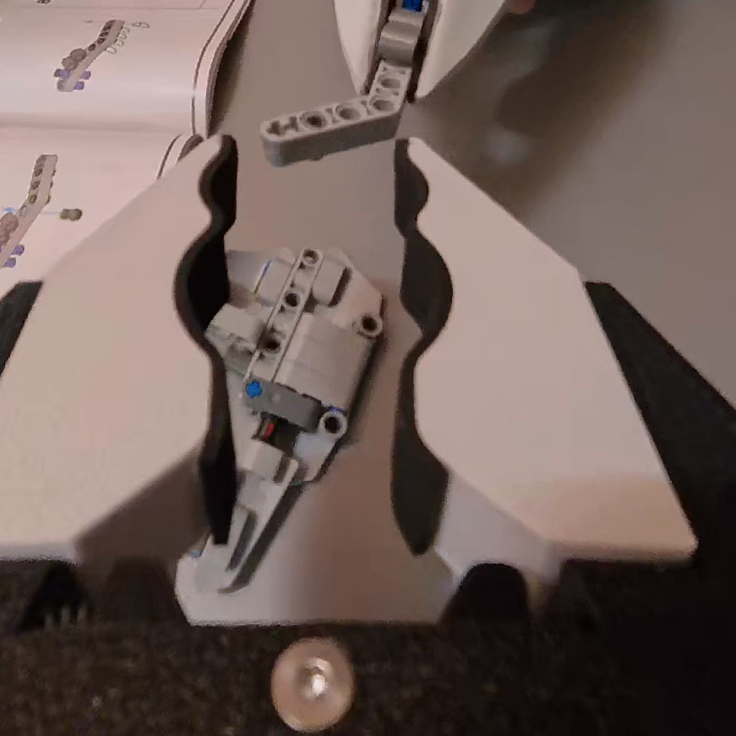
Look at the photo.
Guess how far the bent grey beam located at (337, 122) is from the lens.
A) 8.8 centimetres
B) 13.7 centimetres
B) 13.7 centimetres
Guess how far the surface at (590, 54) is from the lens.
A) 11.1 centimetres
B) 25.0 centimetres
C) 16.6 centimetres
B) 25.0 centimetres
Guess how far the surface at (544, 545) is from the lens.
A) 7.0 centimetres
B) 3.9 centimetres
A) 7.0 centimetres
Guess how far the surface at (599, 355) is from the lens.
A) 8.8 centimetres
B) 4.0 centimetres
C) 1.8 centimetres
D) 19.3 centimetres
A) 8.8 centimetres
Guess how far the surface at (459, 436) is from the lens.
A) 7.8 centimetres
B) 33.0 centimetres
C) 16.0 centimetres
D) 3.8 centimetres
A) 7.8 centimetres
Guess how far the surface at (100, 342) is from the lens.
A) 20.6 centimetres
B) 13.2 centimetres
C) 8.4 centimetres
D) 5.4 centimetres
C) 8.4 centimetres
